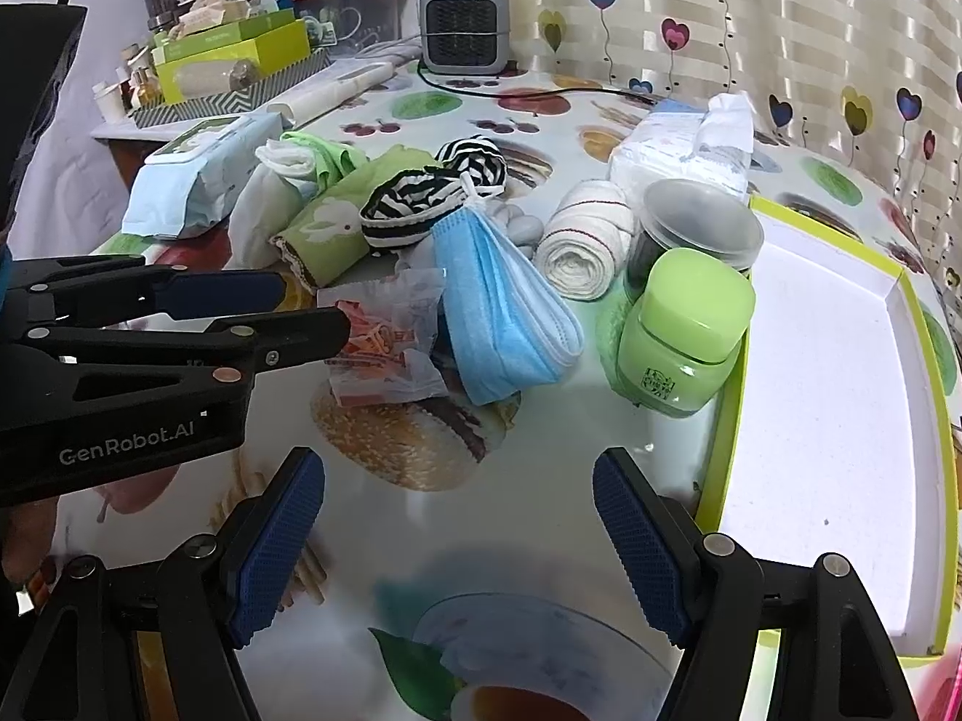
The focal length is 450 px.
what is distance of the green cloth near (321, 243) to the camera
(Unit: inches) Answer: It's roughly 9.5 inches from the lens.
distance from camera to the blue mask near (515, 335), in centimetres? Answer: Its depth is about 17.2 centimetres.
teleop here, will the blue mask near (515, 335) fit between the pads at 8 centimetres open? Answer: Yes
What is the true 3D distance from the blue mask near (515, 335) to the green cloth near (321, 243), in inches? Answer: Around 5.1 inches.
